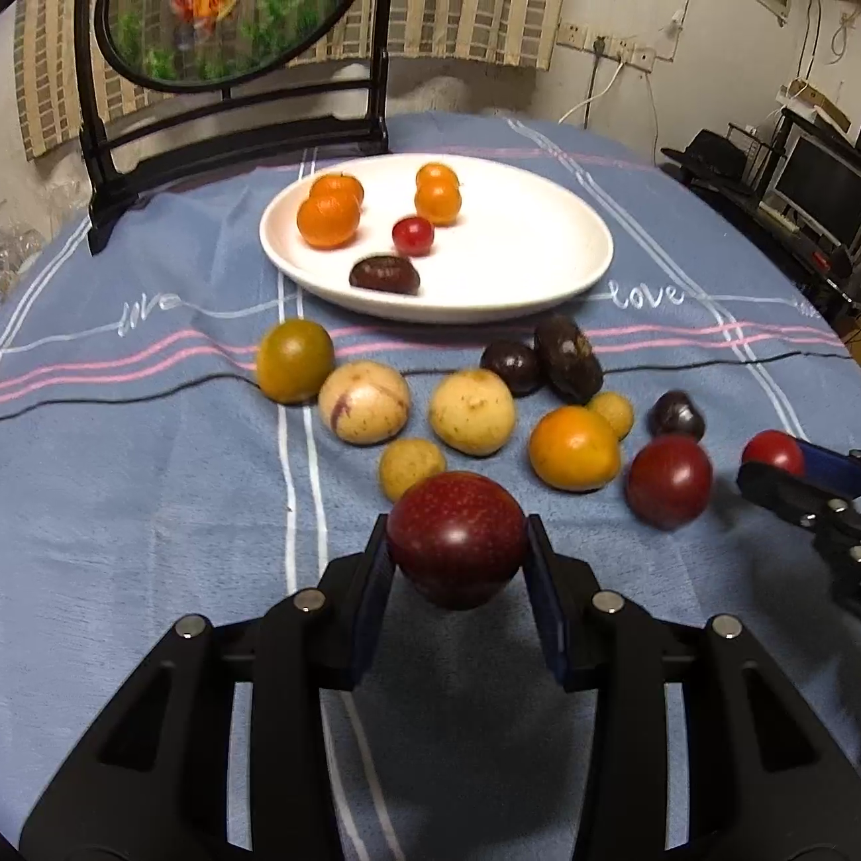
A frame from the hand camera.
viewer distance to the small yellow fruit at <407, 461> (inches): 6.2
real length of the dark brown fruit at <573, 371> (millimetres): 46
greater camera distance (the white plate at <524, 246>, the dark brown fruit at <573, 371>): white plate
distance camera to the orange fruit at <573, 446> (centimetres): 16.1
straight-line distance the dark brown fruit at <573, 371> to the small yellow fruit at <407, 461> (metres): 0.088
